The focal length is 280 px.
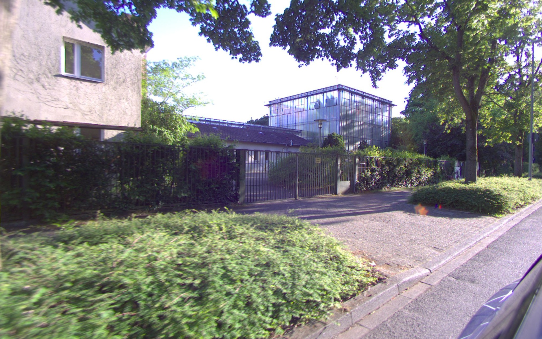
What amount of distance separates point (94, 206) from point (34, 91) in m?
6.16

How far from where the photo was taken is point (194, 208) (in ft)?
24.9

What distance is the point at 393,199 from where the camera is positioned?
1090 cm

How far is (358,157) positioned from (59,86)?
1260 centimetres

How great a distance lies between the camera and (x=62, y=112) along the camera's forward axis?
398 inches

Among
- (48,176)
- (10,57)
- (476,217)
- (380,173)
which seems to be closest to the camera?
(10,57)

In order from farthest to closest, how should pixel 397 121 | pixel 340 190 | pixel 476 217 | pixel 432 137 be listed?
pixel 397 121, pixel 432 137, pixel 340 190, pixel 476 217

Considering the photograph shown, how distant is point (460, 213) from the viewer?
8.21 meters

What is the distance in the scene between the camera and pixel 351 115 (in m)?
40.2

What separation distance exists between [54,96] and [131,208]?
6.45 metres

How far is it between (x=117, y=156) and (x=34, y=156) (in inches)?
57.4

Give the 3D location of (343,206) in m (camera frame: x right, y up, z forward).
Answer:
(2.41, -1.24, 8.93)

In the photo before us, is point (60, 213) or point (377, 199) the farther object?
point (377, 199)

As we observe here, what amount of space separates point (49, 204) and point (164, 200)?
2.32 meters

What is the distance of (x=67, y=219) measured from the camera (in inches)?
222

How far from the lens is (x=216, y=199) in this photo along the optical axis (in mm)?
8126

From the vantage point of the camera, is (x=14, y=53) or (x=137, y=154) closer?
(x=14, y=53)

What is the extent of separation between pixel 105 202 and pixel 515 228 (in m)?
9.73

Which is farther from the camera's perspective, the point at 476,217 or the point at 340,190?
the point at 340,190

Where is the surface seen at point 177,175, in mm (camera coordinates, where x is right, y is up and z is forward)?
(-2338, -233, 7275)

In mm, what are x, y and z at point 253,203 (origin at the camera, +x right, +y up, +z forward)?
(-426, -1129, 8867)

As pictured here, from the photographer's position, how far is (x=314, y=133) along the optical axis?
42.2m

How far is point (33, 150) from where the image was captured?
5539 mm
